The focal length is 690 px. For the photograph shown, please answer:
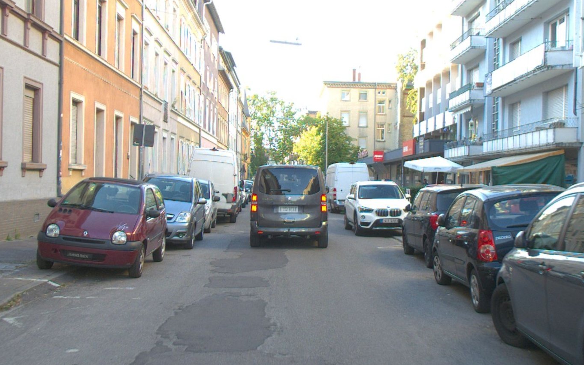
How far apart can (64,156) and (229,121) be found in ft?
180

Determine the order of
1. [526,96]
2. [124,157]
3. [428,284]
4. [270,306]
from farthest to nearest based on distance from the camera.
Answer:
[526,96], [124,157], [428,284], [270,306]

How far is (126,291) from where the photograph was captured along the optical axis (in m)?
9.70

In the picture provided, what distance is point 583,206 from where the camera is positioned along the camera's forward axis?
17.5ft

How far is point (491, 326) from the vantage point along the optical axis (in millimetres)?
7858

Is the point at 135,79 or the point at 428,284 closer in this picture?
the point at 428,284

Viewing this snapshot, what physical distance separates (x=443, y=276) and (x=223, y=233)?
442 inches

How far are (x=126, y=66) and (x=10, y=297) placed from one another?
18.5m

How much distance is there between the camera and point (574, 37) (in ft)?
76.7

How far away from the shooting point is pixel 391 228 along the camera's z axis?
20.7 metres

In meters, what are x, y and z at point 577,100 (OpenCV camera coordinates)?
(10.43, -2.85, 25.30)

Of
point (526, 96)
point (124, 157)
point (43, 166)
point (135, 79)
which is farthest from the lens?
point (526, 96)

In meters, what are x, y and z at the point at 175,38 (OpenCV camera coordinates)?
(-6.35, -7.48, 37.76)

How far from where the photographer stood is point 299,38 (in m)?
29.4

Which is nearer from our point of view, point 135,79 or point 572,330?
point 572,330

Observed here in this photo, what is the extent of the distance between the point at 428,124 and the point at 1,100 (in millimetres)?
63574

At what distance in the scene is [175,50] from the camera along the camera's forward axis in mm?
37574

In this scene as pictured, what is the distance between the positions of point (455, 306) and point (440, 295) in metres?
0.84

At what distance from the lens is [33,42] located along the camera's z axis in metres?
16.4

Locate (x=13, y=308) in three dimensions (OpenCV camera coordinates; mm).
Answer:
(-3340, 1439, 8320)

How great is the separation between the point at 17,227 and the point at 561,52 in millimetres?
20182

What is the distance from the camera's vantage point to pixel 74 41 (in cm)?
1924
